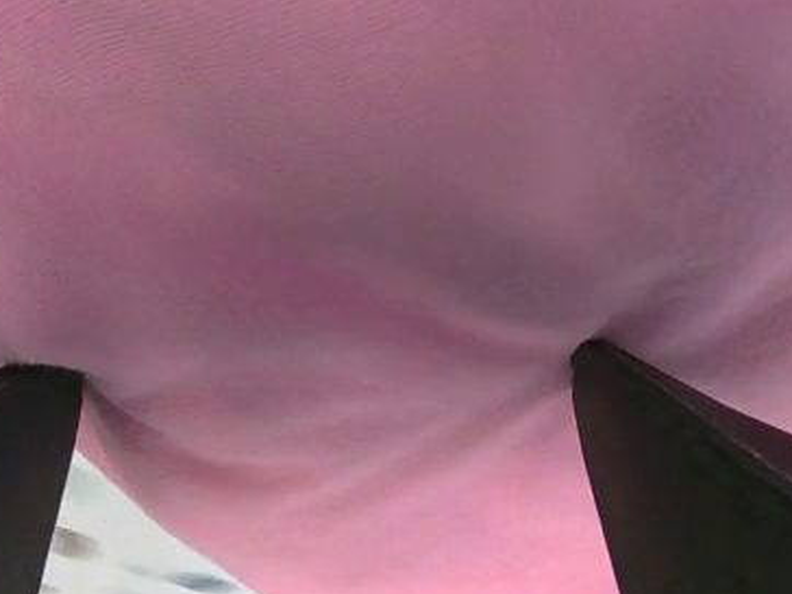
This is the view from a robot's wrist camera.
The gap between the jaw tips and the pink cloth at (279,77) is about 2.5 in.
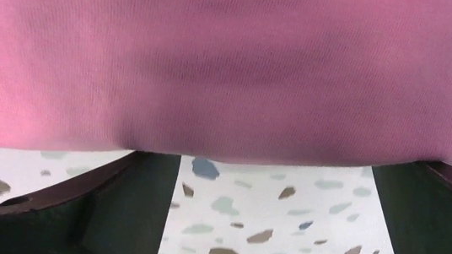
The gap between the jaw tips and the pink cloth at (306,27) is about 2.6 in.
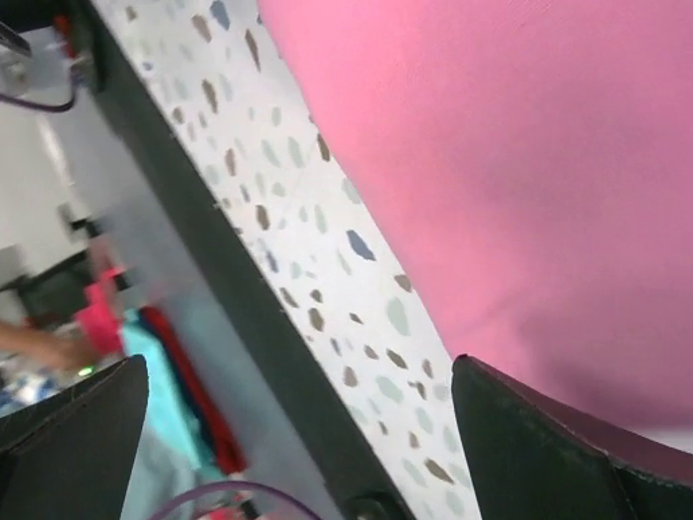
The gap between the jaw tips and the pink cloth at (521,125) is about 3.3 in.
